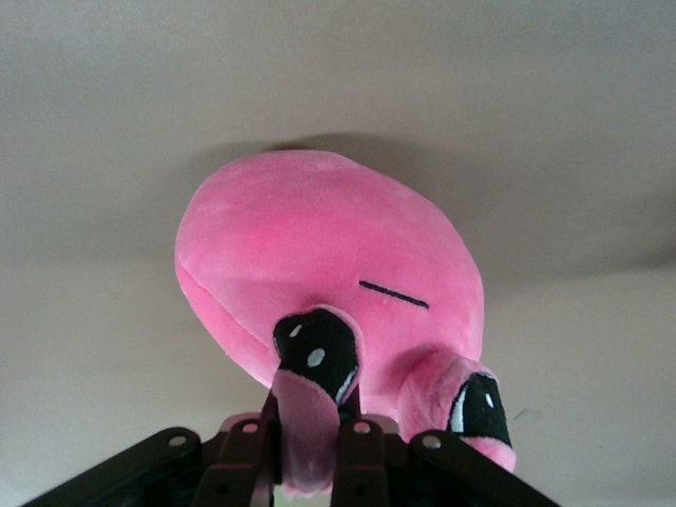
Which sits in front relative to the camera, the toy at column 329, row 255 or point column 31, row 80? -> toy at column 329, row 255
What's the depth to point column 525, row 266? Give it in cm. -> 33.1
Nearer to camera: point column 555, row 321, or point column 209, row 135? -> point column 209, row 135
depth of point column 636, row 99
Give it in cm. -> 26.7
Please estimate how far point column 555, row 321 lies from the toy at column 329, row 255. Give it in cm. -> 27.6
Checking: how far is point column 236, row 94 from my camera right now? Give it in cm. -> 25.8
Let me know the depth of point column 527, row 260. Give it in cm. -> 32.8
